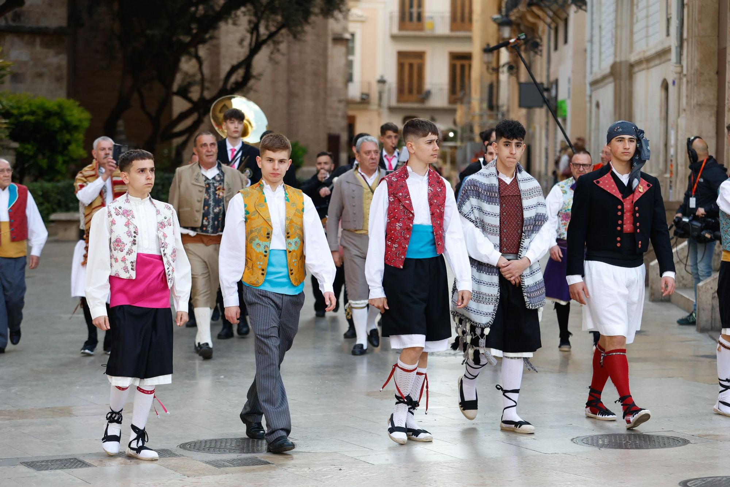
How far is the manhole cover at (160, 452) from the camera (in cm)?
1007.8
